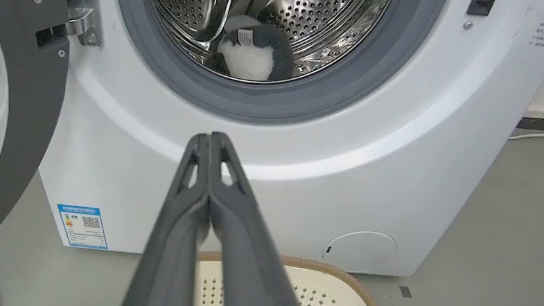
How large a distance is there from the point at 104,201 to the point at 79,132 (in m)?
0.130

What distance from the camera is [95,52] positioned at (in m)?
0.357

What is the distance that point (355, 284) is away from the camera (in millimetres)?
472

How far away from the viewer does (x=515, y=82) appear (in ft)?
1.339

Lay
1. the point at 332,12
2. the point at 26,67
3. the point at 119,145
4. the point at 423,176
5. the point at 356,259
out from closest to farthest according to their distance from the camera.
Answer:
the point at 26,67, the point at 119,145, the point at 423,176, the point at 356,259, the point at 332,12

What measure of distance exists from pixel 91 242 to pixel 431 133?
21.12 inches

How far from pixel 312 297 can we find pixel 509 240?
1.679 ft

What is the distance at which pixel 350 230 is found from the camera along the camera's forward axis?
1.829ft

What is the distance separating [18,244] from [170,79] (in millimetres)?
464

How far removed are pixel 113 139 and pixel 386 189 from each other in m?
0.374

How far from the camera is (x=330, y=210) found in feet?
1.717

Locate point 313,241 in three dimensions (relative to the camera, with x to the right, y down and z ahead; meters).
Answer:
(0.061, 0.140, 0.572)

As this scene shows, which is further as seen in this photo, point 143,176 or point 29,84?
point 143,176

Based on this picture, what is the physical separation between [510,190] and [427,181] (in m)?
0.560

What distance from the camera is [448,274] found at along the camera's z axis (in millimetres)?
707

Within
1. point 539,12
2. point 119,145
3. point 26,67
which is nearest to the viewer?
point 26,67

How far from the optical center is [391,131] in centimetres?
45.9

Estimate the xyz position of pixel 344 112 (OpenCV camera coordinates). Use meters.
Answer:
(0.087, -0.051, 0.441)

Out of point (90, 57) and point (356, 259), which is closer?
point (90, 57)

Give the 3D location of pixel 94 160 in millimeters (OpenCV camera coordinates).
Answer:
(-245, 13, 435)

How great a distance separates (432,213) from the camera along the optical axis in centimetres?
54.2

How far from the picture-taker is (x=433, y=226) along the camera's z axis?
1.843 ft

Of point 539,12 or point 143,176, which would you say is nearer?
point 539,12
